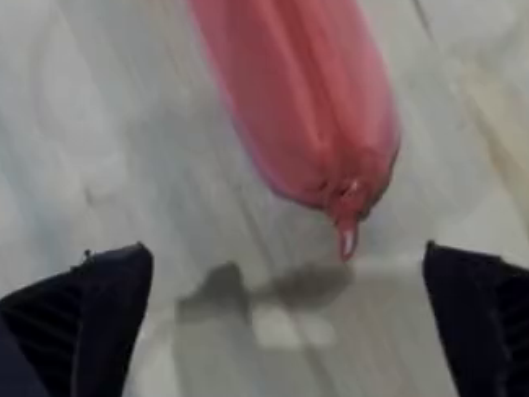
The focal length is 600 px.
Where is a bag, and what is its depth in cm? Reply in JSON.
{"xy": [298, 62], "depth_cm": 24.7}
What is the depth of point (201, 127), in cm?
33.2
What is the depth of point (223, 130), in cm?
33.1
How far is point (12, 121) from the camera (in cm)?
33.9
